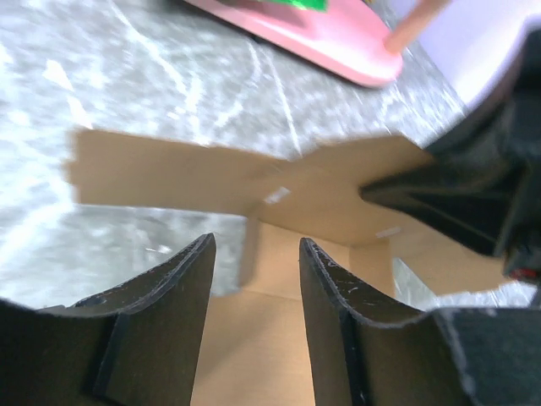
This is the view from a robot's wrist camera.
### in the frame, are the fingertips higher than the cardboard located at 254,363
Yes.

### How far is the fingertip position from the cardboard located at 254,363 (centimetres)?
That's about 12.3 cm.

